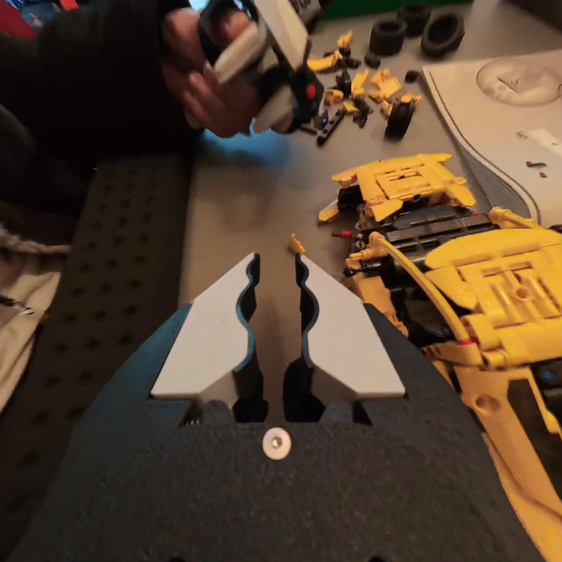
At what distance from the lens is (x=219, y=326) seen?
3.30 inches

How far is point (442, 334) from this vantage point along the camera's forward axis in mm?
125

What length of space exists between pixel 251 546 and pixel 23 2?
4.590 metres

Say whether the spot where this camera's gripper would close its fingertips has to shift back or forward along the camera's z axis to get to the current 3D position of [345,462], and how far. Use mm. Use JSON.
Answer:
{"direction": "back", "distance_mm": 105}

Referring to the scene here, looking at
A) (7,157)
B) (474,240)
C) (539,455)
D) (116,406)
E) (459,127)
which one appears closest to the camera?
(116,406)

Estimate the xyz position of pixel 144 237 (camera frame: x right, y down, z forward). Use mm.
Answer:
(-117, -37, 201)

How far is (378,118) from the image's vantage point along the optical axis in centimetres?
26.8

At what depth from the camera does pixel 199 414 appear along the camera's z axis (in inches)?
2.51

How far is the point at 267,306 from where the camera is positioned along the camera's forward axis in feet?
0.615

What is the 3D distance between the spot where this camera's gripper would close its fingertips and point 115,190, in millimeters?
189

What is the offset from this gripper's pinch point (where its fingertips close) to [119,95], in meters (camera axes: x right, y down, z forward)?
(-0.143, -0.151, 0.058)

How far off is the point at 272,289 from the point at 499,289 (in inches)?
5.41

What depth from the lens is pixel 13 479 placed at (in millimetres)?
135

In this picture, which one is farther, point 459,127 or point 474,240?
point 459,127

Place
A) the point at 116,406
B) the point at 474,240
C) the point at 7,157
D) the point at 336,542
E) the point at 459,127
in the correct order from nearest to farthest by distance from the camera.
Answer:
the point at 336,542 < the point at 116,406 < the point at 474,240 < the point at 7,157 < the point at 459,127

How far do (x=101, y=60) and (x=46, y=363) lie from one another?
9.55 inches

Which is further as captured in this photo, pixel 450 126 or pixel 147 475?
pixel 450 126

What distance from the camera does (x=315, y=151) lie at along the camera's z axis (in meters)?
0.256

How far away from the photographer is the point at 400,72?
0.980 feet

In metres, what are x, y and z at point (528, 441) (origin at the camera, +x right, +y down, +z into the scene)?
(0.097, 0.063, 0.092)

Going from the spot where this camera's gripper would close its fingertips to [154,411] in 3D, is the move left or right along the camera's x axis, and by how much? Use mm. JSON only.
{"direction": "left", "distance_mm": 31}

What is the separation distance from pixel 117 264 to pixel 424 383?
0.218 m

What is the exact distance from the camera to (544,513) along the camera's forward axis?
9.0cm

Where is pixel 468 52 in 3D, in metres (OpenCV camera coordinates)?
(0.241, -0.293, 0.302)

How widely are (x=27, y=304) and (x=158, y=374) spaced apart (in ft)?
0.796

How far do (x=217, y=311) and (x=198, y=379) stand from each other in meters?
0.029

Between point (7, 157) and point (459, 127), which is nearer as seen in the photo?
point (7, 157)
